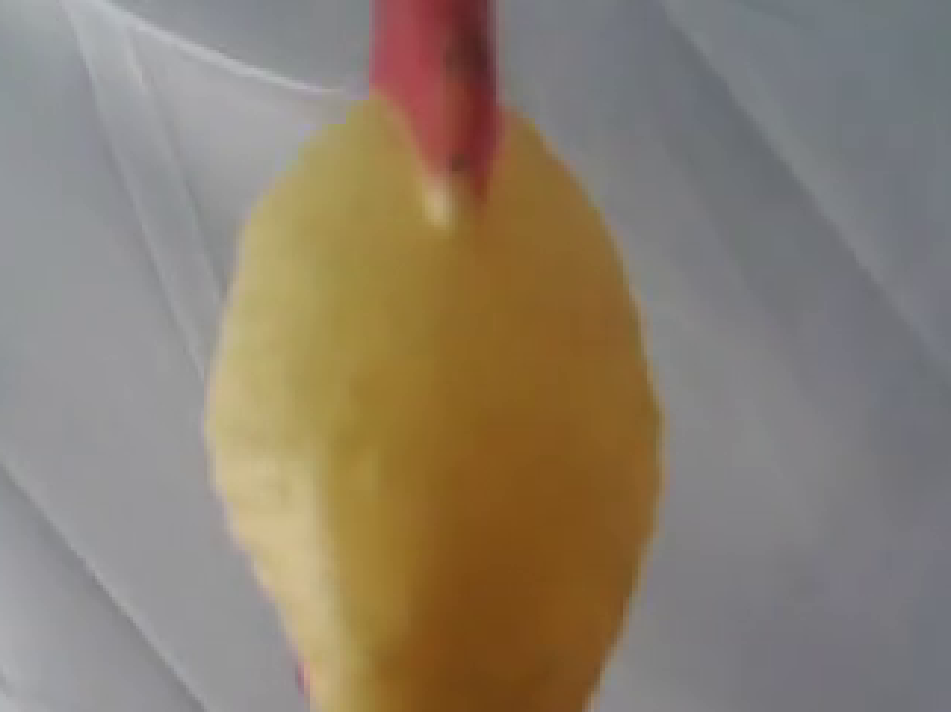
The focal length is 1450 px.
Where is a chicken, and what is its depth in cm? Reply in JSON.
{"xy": [435, 423], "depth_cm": 9.6}
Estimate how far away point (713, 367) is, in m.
0.481
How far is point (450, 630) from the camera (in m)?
0.097
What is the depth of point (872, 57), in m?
0.454
